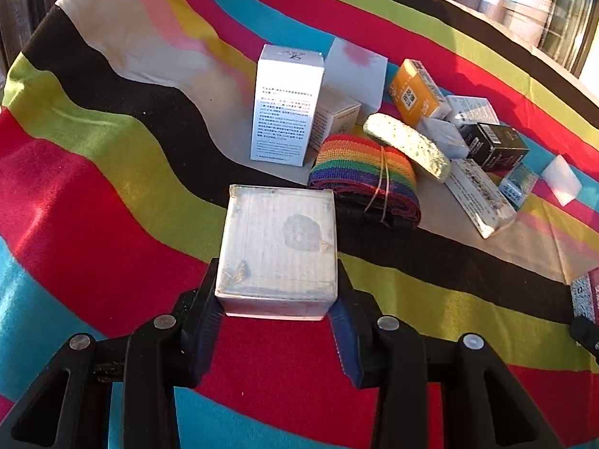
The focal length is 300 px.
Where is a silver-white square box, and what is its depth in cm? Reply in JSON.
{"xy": [280, 241], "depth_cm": 10.2}
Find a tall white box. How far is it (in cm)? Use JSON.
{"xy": [287, 109], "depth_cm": 19.1}
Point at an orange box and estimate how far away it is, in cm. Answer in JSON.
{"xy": [416, 92], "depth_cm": 26.4}
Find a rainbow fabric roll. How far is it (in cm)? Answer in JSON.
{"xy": [364, 178], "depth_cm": 17.5}
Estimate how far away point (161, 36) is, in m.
0.22
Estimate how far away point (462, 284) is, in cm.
16.1
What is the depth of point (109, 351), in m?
0.07
